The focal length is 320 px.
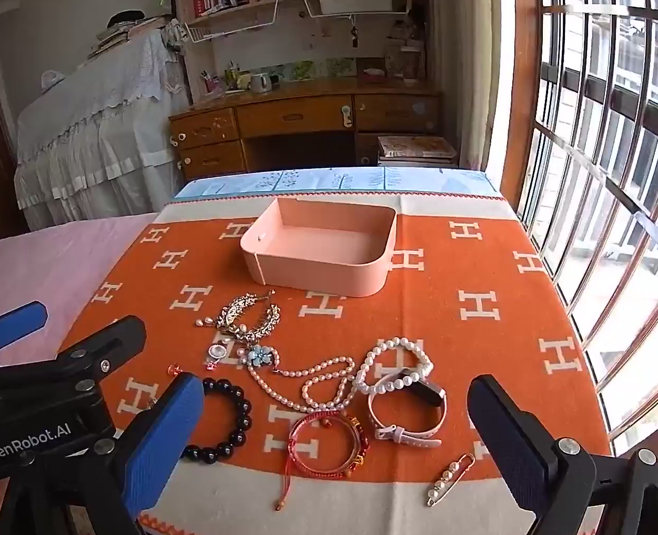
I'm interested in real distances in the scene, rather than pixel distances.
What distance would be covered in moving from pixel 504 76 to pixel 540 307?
638 millimetres

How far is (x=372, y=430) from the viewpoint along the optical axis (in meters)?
0.240

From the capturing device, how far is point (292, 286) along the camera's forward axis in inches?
15.05

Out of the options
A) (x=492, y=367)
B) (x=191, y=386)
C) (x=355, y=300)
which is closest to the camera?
(x=191, y=386)

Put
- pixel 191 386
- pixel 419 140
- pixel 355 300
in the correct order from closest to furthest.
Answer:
1. pixel 191 386
2. pixel 355 300
3. pixel 419 140

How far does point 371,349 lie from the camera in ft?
1.002

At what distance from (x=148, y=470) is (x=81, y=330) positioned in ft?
1.434

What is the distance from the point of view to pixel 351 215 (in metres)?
0.444

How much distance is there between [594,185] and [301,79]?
60.54 inches

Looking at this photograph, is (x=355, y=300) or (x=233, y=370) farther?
(x=355, y=300)

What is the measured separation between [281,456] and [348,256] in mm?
259

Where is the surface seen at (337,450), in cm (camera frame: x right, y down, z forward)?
(0.7, 14.7, 23.1)

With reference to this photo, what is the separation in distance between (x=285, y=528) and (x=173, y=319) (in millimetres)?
276

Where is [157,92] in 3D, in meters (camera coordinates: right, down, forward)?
(-0.836, -0.865, 1.245)

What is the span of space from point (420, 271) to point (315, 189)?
288mm

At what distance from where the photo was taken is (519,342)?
286 millimetres

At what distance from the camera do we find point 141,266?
0.463m

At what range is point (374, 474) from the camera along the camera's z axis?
211 mm

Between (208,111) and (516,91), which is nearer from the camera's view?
(516,91)

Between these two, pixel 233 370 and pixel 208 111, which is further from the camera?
pixel 208 111

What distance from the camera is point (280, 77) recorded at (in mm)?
1578

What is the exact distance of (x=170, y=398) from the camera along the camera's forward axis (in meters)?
0.086

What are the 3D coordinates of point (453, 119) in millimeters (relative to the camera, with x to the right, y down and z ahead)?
(461, -564, 1064)
